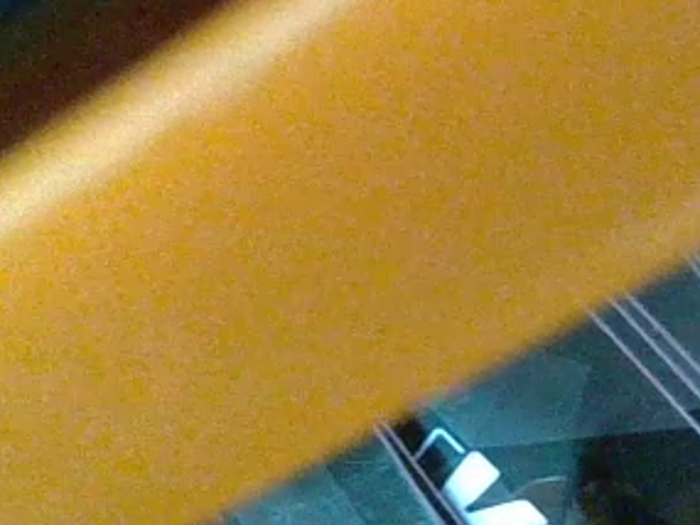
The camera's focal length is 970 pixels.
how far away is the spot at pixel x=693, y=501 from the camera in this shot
4.2 inches
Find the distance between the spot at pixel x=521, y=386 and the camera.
4.0 inches
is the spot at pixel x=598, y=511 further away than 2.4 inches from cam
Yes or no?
yes
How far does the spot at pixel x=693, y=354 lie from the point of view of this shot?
3.9 inches
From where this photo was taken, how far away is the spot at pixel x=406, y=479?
4.2 inches
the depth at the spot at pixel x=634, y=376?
3.9 inches
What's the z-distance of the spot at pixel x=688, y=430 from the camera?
4.0 inches
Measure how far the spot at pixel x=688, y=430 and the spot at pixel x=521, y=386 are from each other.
0.7 inches
